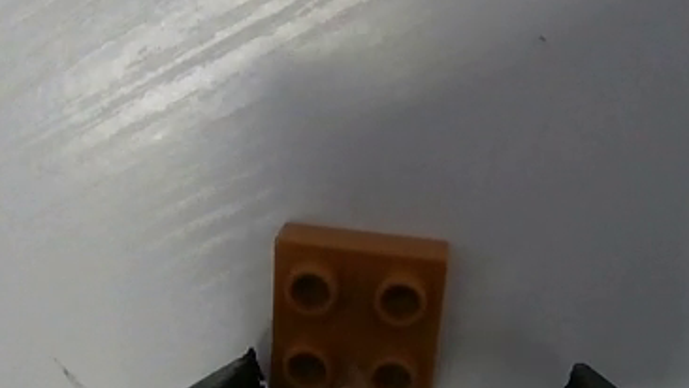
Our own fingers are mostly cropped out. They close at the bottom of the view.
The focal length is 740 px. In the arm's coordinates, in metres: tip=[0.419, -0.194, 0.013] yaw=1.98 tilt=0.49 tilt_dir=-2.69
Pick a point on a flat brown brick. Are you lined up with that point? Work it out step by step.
Flat brown brick: at (358, 375)
Spot straight below the gripper: (408, 374)
Offset right in the image ~ -0.009 m
Offset up in the image ~ 0.002 m
Image right, in the arm's axes = (cos(yaw), sin(yaw)) = (cos(1.98), sin(1.98)) = (-0.398, 0.917)
Image up, in the arm's axes = (-sin(yaw), cos(yaw)) = (-0.917, -0.398)
Move = offset right * image right + offset up * image up = -0.009 * (-0.398, 0.917) + 0.002 * (-0.917, -0.398) = (0.002, -0.009) m
Goal = tip + move = (0.419, -0.194) + (0.002, -0.009) = (0.421, -0.203) m
Length of the move = sqrt(0.002**2 + (-0.009)**2) = 0.009 m
Lined up (within 0.02 m)? 0.009 < 0.02, so yes
